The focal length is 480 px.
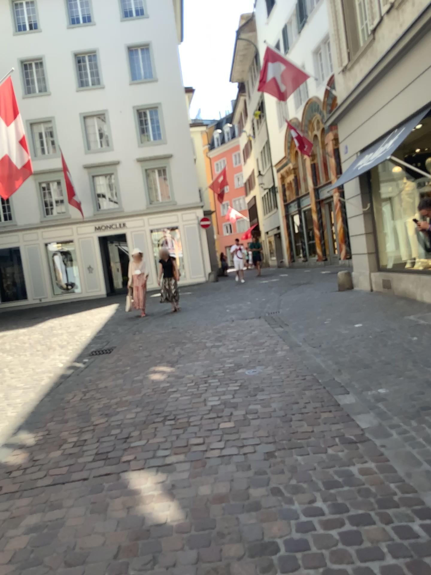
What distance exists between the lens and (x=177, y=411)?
3920 mm

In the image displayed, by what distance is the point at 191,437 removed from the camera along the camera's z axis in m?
3.31

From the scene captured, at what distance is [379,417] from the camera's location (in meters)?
3.35

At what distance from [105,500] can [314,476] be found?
114cm

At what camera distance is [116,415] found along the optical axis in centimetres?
403

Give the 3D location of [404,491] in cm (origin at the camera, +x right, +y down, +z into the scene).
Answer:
(93, 102, 237)

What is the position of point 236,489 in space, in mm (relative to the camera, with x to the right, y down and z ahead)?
(103, 1079, 2525)

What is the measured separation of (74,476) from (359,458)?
174 cm

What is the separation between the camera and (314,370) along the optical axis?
476 cm

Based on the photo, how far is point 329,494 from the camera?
2398mm

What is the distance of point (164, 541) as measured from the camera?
7.01ft

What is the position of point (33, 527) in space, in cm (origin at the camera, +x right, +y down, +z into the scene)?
(-93, 123, 242)

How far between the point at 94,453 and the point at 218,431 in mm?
868

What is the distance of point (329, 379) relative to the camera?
4398 mm

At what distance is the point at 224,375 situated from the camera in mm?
4875
